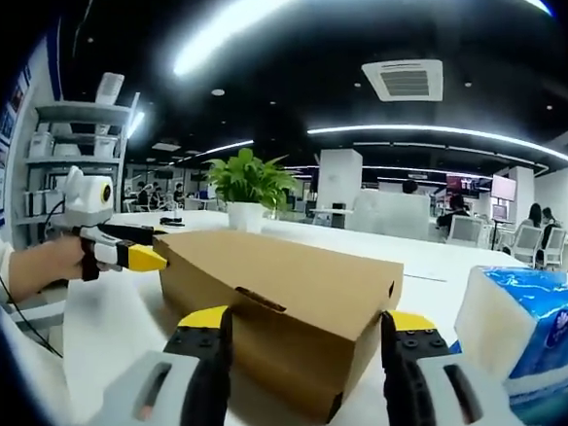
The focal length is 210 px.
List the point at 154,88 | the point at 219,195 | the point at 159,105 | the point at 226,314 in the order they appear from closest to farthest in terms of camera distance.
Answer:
the point at 226,314, the point at 219,195, the point at 154,88, the point at 159,105

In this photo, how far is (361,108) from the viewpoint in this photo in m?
2.95

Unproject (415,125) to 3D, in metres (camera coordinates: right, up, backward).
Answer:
(2.390, 1.654, -2.961)

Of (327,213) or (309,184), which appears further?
(309,184)

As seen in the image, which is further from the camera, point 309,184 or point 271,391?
point 309,184

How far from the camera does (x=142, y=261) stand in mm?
180

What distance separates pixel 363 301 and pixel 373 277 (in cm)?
3.7

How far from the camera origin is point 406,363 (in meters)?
0.05

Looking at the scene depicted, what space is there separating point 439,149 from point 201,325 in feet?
18.31

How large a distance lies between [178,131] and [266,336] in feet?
17.73

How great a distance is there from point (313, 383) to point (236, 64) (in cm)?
298.0

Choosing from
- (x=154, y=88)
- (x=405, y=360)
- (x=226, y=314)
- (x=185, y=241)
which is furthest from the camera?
(x=154, y=88)

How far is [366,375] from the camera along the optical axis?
12.8 centimetres

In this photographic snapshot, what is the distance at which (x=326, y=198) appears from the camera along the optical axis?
18.677 ft

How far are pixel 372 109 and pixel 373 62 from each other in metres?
1.35

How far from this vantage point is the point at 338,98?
2.80 m

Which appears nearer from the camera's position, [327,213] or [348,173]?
[327,213]

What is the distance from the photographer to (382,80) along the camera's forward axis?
1.91 m

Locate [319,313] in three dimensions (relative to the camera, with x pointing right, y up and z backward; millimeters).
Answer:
(17, -50, -92)

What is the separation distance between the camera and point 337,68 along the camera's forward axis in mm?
2047

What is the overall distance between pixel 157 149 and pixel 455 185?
707.9cm

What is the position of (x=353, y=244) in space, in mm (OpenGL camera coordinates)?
(256, -116, -720)

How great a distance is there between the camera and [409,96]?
81.14 inches
